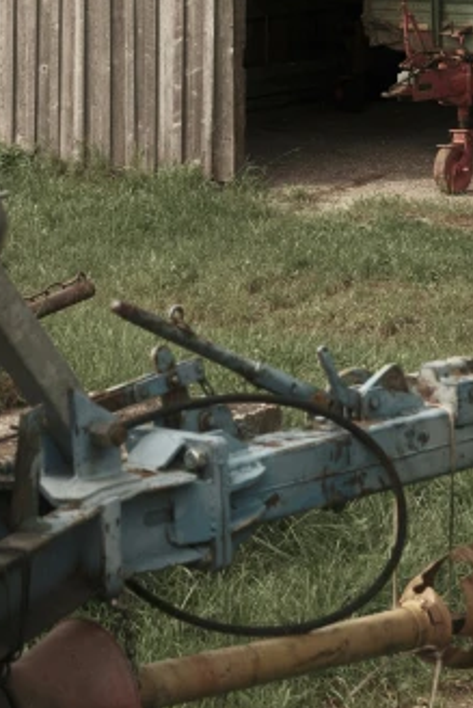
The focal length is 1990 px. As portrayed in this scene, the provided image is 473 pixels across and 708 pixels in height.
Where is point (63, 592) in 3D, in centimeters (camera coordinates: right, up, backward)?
(-29, -40, -338)

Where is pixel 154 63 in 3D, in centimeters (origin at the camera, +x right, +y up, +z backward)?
(-57, 201, -1373)

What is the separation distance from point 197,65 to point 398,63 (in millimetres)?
4515

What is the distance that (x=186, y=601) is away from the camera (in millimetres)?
5592

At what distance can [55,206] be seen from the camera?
41.3 ft

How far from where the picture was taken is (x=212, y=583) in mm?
5682

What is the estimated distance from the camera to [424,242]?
454 inches

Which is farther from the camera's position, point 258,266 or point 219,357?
point 258,266

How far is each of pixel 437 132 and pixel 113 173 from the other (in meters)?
3.68

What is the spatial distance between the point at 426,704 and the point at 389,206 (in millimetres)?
8185

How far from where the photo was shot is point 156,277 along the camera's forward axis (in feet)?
34.7

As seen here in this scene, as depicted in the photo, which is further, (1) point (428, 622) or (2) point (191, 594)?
(2) point (191, 594)

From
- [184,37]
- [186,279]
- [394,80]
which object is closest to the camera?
[186,279]

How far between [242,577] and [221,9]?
8.20 m

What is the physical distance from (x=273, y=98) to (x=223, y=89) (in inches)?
171

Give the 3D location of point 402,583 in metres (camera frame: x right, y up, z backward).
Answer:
(0.48, -0.67, -5.90)

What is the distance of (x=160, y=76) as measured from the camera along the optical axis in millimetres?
13725

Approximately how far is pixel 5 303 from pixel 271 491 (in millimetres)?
687

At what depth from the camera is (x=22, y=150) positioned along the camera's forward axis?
47.1 feet

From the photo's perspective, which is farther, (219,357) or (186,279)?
(186,279)

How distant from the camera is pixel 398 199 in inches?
531

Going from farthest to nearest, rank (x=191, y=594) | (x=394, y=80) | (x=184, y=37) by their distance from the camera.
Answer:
(x=394, y=80) > (x=184, y=37) > (x=191, y=594)

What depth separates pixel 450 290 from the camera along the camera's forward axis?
10.3 metres
